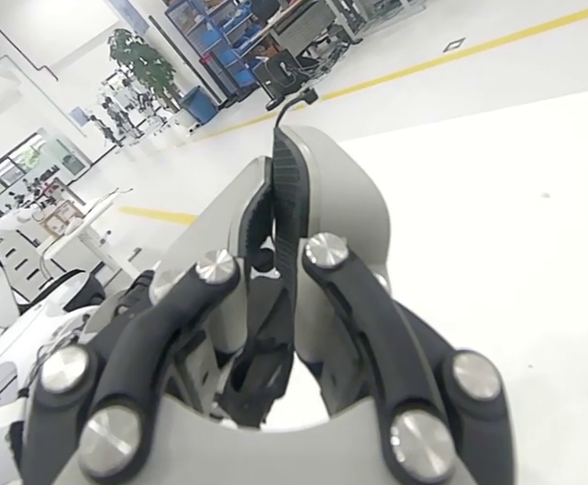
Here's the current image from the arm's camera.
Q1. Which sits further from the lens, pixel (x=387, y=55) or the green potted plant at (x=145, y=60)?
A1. That's the green potted plant at (x=145, y=60).

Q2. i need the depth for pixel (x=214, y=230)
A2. Looks like 0.11 metres.

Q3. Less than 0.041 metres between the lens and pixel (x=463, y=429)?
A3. no

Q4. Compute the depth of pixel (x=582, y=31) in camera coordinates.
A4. Approximately 1.82 metres.

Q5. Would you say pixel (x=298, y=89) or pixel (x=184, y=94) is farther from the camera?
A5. Pixel (x=184, y=94), it's more distant.

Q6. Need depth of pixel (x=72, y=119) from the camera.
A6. Roughly 6.13 metres from the viewpoint.

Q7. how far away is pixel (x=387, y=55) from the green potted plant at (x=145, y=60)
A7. Straight line: 3.27 metres.

